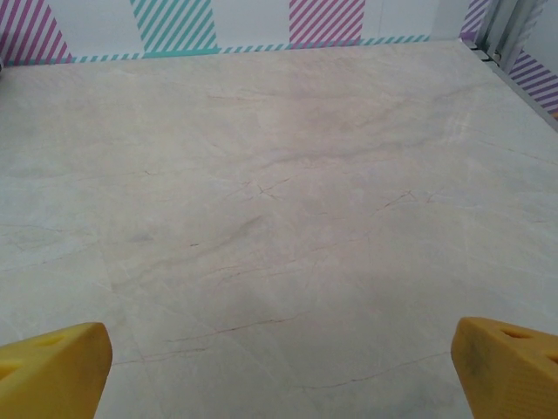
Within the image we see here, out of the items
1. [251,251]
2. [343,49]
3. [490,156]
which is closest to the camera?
[251,251]

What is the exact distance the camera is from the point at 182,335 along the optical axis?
0.555 ft

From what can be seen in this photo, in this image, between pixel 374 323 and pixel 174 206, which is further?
pixel 174 206

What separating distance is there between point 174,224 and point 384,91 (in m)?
0.23

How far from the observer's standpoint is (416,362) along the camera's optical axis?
0.16 metres

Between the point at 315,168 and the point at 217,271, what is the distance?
0.343 ft

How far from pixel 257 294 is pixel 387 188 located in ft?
0.38

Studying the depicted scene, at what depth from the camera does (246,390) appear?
0.15 metres

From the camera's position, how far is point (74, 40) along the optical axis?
1.301 ft

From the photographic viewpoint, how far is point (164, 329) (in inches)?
6.76

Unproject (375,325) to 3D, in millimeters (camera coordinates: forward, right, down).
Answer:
(170, 50, 57)

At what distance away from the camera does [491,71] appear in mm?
339

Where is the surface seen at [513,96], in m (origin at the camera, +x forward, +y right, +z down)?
(0.307, 0.215, -0.103)

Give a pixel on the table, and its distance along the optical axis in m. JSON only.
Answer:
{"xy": [279, 175], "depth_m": 0.245}

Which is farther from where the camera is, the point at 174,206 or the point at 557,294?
the point at 174,206

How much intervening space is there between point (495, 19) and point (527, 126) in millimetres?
211

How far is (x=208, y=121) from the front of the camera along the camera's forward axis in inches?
11.49

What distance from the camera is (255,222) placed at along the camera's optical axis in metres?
0.22
